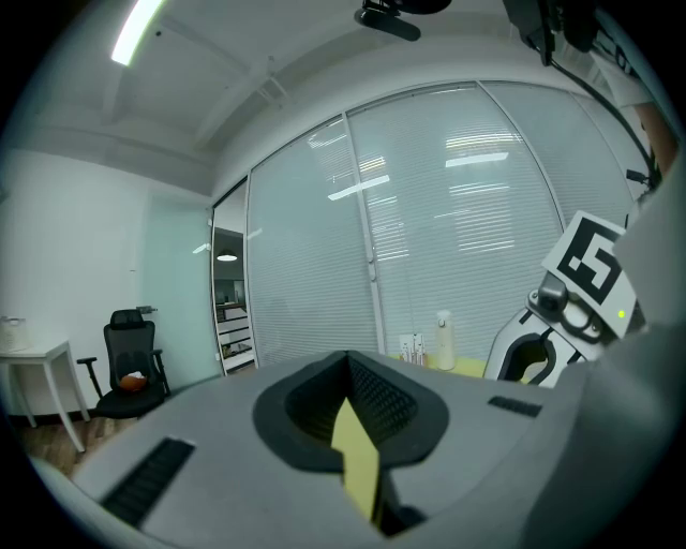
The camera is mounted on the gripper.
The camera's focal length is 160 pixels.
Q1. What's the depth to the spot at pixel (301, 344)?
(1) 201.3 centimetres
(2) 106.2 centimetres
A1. (2) 106.2 centimetres

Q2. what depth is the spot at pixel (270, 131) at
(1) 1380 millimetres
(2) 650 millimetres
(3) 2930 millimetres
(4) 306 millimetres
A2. (1) 1380 millimetres

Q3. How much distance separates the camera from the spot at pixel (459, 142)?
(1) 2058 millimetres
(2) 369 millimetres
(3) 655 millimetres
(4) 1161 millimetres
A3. (3) 655 millimetres

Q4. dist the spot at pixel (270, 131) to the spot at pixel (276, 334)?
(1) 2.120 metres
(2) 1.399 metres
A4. (1) 2.120 metres

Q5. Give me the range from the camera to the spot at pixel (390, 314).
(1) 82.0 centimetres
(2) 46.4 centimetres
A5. (1) 82.0 centimetres

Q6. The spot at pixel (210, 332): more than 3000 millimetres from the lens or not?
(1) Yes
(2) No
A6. (2) No

